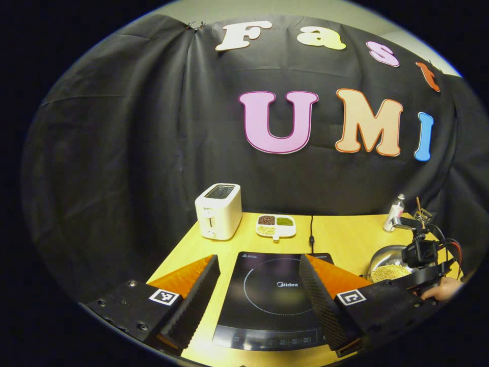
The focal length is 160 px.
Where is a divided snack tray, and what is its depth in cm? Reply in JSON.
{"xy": [274, 225], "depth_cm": 61.4}
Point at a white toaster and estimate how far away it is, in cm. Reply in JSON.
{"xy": [217, 203], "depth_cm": 49.3}
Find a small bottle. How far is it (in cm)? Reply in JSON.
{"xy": [396, 210], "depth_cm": 48.4}
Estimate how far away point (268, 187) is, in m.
0.72
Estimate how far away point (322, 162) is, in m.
0.63
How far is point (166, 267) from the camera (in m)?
0.35
